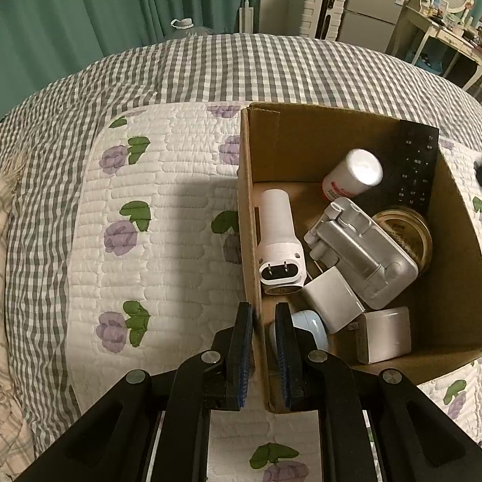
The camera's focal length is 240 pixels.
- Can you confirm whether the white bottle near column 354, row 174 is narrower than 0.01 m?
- No
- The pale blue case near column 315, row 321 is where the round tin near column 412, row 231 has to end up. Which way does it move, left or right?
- Left
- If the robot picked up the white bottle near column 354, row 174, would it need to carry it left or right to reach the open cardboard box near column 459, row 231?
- Right
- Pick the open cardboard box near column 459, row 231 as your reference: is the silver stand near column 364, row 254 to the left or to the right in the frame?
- Left
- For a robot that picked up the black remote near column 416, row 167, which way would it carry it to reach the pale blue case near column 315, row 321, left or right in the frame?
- Left
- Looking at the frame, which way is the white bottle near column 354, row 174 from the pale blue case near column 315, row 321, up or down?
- Up
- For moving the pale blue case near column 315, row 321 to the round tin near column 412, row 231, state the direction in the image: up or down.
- Up
